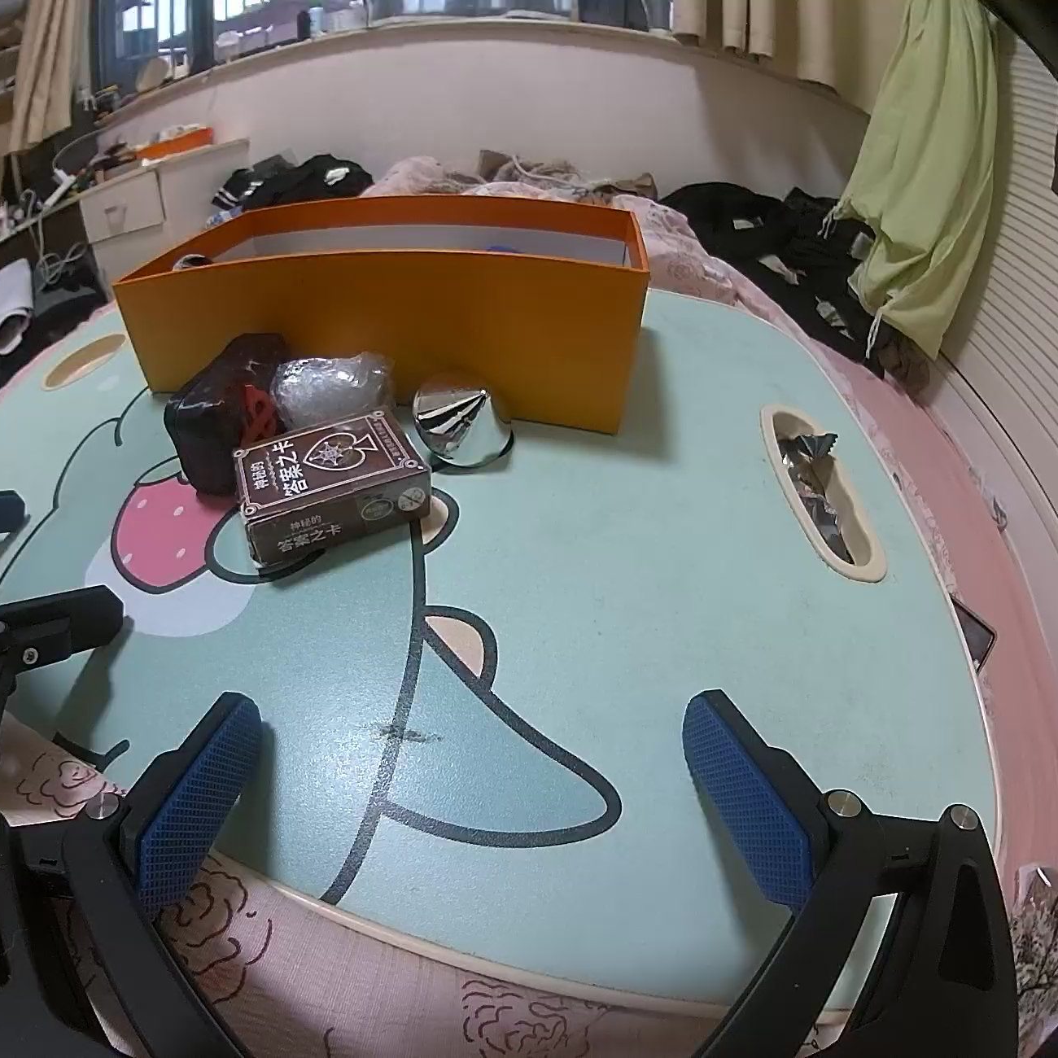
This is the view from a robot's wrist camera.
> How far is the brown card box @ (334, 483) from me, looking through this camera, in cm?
14.4
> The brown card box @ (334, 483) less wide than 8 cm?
Yes.
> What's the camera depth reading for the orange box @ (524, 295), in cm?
15.3
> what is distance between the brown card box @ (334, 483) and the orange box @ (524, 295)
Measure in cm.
9.1
